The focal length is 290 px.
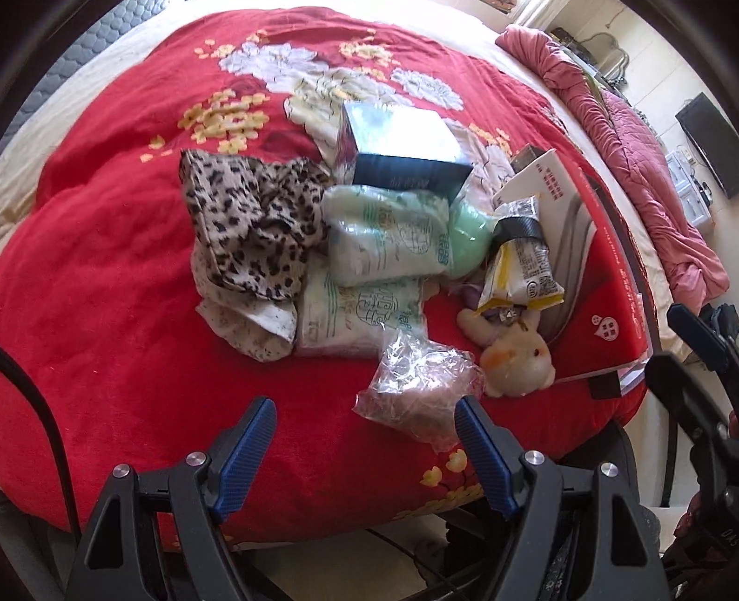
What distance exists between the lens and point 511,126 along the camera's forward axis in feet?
1.116

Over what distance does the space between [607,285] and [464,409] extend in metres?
0.144

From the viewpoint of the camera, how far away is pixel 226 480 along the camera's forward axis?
60 mm

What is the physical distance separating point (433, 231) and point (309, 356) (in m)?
0.096

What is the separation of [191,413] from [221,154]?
13.5 centimetres

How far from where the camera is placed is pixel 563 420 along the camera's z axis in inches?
7.66

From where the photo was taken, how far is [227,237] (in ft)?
0.332

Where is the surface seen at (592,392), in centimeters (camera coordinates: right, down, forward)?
(22.4, 8.6, 21.1)

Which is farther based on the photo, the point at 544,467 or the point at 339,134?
the point at 339,134

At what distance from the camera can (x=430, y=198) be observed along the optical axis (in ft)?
0.508

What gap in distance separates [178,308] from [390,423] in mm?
134

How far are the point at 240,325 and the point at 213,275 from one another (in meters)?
0.032

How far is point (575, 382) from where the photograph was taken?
0.209 metres

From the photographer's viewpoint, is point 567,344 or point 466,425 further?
point 567,344

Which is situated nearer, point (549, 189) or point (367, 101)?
point (549, 189)

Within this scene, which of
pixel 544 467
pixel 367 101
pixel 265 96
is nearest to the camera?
pixel 544 467

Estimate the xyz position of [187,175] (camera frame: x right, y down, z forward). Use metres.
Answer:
(-0.082, -0.059, 0.102)

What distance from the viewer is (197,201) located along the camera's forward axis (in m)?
0.099

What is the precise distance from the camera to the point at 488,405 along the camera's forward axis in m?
0.172

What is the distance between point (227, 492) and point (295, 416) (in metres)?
0.079

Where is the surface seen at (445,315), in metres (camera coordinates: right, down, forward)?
(0.051, 0.010, 0.188)

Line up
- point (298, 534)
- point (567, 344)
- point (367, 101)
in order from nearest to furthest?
point (298, 534)
point (567, 344)
point (367, 101)

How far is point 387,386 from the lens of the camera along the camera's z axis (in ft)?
0.395
